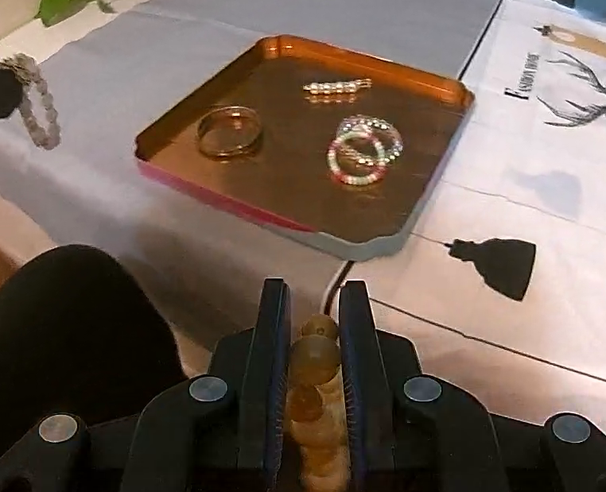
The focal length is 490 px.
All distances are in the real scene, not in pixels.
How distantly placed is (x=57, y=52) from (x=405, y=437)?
0.70 meters

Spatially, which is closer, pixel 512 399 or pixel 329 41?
pixel 512 399

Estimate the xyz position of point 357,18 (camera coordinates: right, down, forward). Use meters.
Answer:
(0.074, -0.304, 0.607)

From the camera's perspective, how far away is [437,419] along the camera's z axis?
70 mm

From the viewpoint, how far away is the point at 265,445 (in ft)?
0.23

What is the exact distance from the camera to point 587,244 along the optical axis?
340mm

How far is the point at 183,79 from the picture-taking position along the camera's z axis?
1.685 feet

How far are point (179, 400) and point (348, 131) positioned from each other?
0.39 metres

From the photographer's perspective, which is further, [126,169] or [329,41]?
[329,41]

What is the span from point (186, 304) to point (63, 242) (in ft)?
0.60

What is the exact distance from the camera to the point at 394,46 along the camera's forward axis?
551 mm

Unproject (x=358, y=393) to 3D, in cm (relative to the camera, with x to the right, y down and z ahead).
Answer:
(0.9, 2.5, 7.9)

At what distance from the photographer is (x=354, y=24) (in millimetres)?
595

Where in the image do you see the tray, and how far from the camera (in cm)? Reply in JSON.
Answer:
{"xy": [437, 93], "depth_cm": 47.7}

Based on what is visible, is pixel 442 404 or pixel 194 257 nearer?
pixel 442 404

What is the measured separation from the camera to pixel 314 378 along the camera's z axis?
12.0 cm

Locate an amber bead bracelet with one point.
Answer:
(315, 379)

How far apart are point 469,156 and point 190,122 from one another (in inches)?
10.48

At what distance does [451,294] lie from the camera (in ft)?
1.05
